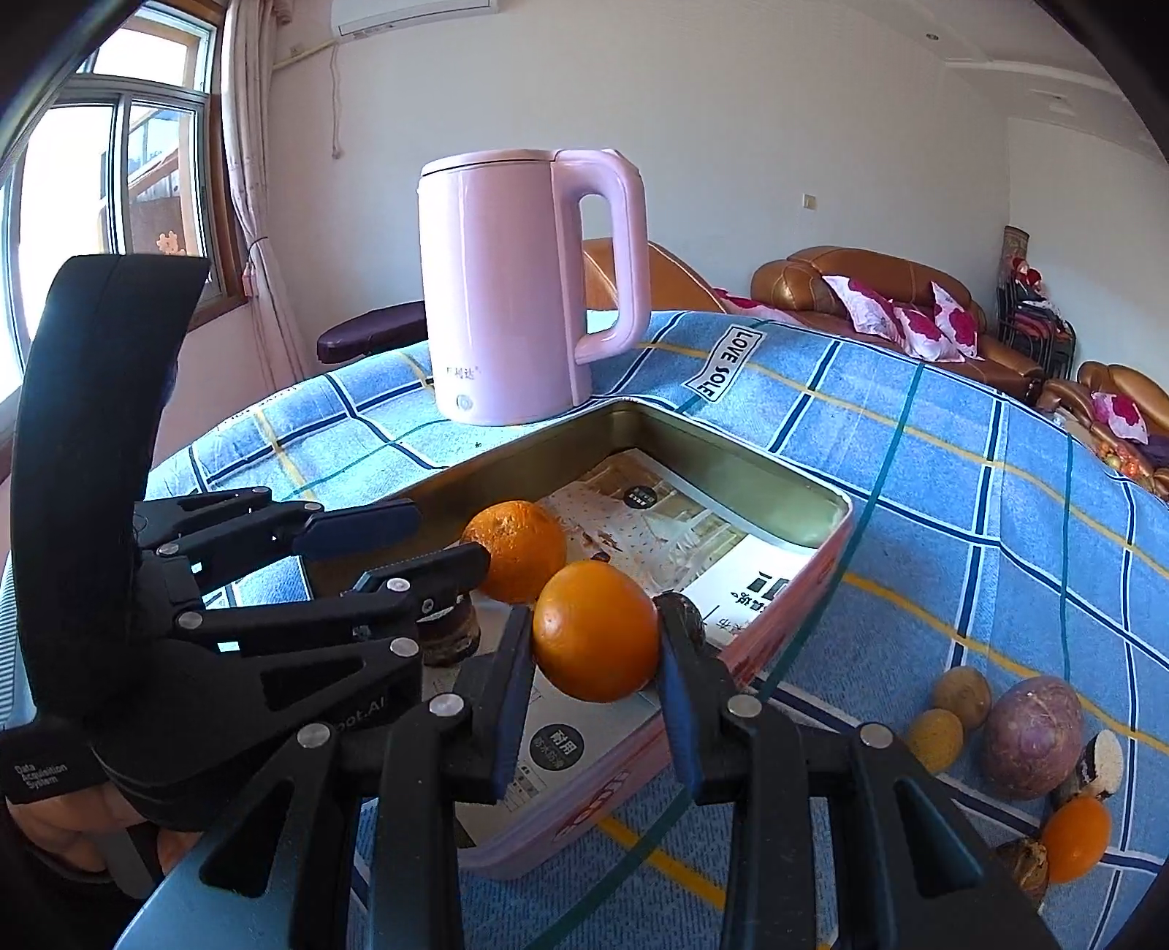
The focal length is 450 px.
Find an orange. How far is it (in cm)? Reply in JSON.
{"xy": [594, 625], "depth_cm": 10.3}
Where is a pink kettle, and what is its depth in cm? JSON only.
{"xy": [513, 348], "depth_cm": 31.6}
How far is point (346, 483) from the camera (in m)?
0.284
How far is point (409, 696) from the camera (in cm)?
9.2
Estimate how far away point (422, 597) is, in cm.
12.9
